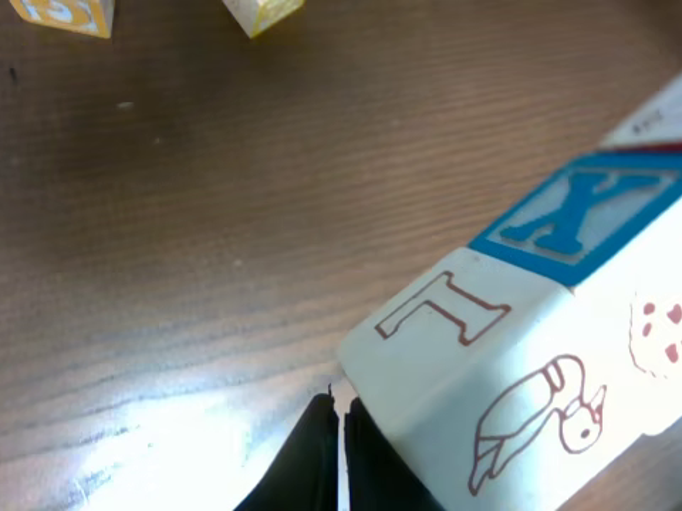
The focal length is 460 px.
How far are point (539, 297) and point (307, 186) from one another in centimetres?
13.9

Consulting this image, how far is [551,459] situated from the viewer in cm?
8.1

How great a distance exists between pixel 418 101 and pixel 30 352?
0.195m

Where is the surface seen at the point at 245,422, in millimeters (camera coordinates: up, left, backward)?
(-71, 41, -196)

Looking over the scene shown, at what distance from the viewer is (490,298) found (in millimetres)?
86

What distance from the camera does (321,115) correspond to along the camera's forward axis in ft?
0.677

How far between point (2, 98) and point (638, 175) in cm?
20.1

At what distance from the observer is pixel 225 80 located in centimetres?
19.2

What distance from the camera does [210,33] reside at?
0.624 feet

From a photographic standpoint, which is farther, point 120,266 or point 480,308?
point 120,266

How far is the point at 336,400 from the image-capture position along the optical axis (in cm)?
21.0

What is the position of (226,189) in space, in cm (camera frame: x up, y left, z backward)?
(2.8, 4.8, -19.3)

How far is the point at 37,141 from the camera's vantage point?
0.170 metres

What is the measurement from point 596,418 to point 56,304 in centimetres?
17.8

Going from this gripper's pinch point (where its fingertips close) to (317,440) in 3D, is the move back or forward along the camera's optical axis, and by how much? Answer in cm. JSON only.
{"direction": "back", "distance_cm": 2.3}

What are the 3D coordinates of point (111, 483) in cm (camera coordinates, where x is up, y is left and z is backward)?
(-8.9, 9.0, -17.9)

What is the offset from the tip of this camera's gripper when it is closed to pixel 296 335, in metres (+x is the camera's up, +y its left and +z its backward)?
(-0.001, 0.019, -0.108)

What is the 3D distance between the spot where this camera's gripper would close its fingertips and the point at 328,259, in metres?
0.118

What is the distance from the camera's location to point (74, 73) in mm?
174

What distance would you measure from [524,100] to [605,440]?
205 mm

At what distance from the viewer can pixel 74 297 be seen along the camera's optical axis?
0.175 m

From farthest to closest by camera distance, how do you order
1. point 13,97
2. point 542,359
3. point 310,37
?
point 310,37 > point 13,97 > point 542,359

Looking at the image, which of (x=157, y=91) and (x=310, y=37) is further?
(x=310, y=37)

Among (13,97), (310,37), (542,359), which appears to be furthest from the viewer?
(310,37)

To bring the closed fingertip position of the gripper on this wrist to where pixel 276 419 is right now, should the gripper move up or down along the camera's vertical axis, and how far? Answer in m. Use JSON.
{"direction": "down", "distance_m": 0.038}

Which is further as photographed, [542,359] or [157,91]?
[157,91]

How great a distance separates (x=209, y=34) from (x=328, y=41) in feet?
0.171
